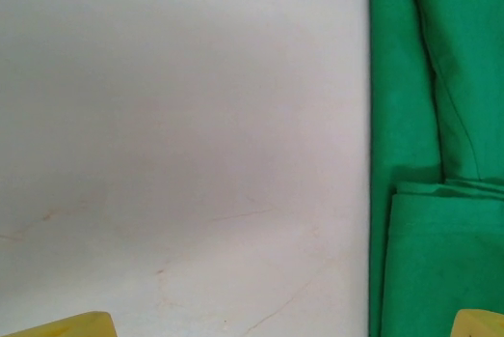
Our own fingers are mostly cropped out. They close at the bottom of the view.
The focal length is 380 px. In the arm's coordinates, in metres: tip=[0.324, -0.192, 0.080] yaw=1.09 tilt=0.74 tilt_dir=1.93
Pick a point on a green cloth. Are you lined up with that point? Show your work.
Green cloth: pixel (472, 34)
Going straight down, the gripper lands at: (199, 290)
Gap right in the image ≈ 0.160 m
Gap up in the image ≈ 0.134 m
Image right, in the arm's axes = (cos(yaw), sin(yaw)) = (cos(1.09), sin(1.09)) = (0.462, 0.887)
Image up, in the arm's axes = (-sin(yaw), cos(yaw)) = (-0.887, 0.462)
Move = gap right × image right + gap up × image up = 0.160 × (0.462, 0.887) + 0.134 × (-0.887, 0.462) = (-0.045, 0.204) m
Target = tip + move = (0.324, -0.192) + (-0.045, 0.204) = (0.279, 0.012) m
Distance to move = √((-0.045)² + 0.204²) = 0.209 m
Lined up (within 0.02 m)? 0.209 ≥ 0.02, so no
